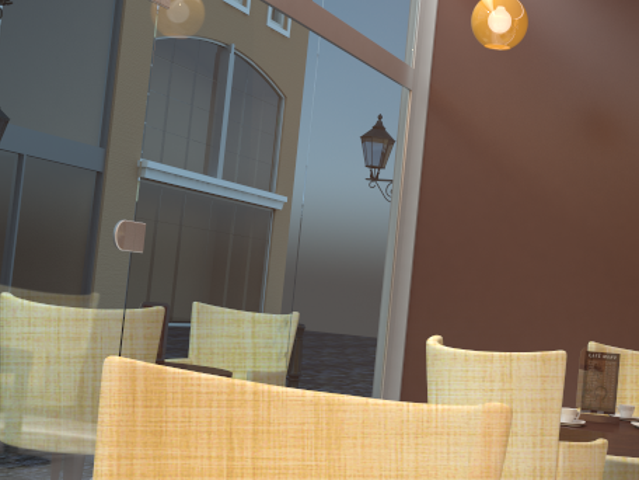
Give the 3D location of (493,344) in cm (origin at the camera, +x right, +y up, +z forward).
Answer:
(111, -67, 786)

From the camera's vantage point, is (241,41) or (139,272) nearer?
(139,272)

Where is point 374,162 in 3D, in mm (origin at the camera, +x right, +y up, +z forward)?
(338, 472, 7552)

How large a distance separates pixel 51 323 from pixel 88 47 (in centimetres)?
102

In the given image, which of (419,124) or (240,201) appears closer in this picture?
(240,201)

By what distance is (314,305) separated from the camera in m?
6.85

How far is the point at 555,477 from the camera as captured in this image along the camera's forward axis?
4.59m

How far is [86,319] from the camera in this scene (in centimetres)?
482

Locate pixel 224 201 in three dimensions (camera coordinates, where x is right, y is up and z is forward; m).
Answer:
(-0.43, 0.18, 5.78)

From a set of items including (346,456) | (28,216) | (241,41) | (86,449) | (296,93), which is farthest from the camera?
(296,93)

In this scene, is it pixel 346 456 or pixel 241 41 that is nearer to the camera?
pixel 346 456

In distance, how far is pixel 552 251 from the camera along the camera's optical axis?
305 inches

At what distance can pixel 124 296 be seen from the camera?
5.05 metres

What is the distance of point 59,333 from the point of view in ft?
15.3

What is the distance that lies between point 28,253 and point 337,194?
2811mm

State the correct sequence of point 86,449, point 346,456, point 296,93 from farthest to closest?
point 296,93
point 86,449
point 346,456

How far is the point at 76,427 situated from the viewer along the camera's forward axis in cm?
482

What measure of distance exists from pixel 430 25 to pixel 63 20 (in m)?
4.01

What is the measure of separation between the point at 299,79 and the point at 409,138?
1803 millimetres

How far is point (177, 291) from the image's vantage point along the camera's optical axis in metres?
5.44

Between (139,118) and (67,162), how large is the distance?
501 mm

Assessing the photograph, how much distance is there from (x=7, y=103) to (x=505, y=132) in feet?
14.0

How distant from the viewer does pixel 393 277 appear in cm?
801
